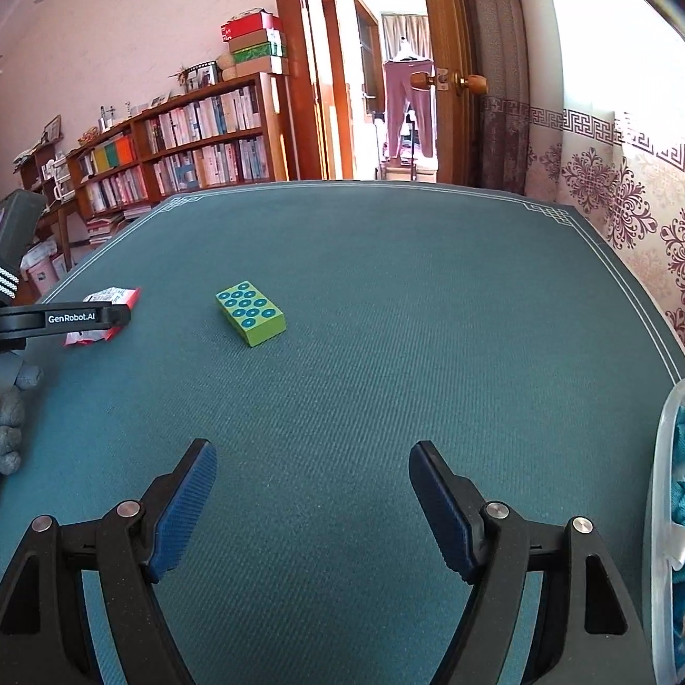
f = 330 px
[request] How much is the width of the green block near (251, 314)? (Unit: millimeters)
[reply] 31 mm
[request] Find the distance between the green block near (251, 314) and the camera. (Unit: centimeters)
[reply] 21.6 cm
